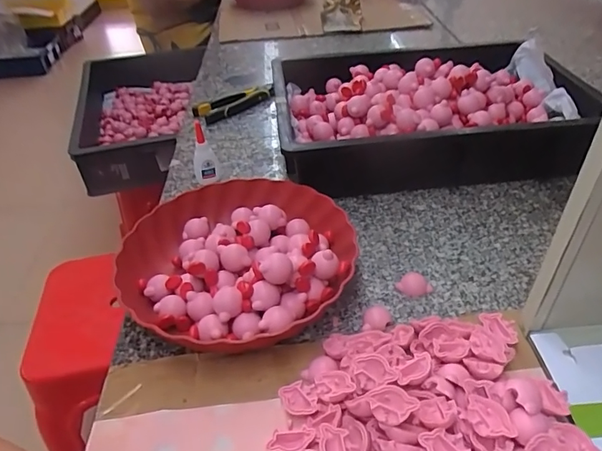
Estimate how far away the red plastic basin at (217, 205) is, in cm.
49.5
